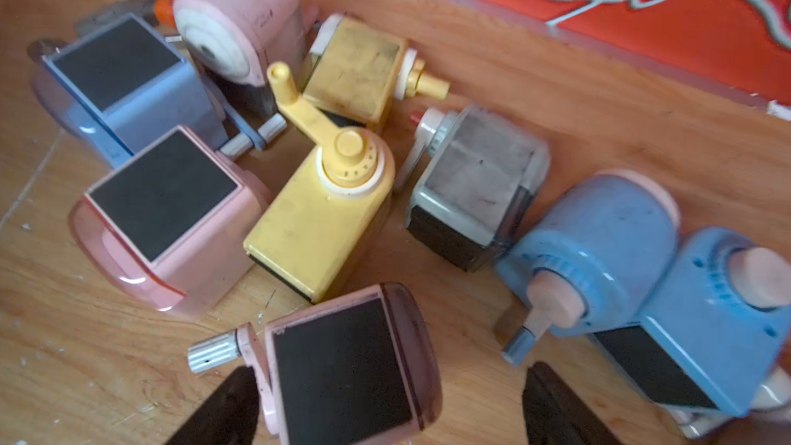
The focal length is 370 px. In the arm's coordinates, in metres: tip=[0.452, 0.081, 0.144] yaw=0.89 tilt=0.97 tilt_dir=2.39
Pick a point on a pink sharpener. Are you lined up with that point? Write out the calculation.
Pink sharpener: at (345, 377)
Spot straight below the gripper: (382, 388)
Error right in the picture ~ -0.014 m
Error up in the picture ~ 0.003 m
Picture right, in the arm's axes = (cos(yaw), sin(yaw)) = (cos(0.89), sin(0.89)) = (0.629, 0.777)
Picture up, in the arm's axes = (-sin(yaw), cos(yaw)) = (-0.777, 0.629)
Move = error right * picture right + error up * picture up = -0.014 * (0.629, 0.777) + 0.003 * (-0.777, 0.629) = (-0.011, -0.009) m
New position = tip + move = (0.452, 0.081) + (-0.011, -0.009) = (0.441, 0.072) m
Distance to move = sqrt((-0.011)**2 + (-0.009)**2) = 0.014 m
Lined up (within 0.02 m)? 0.014 < 0.02, so yes
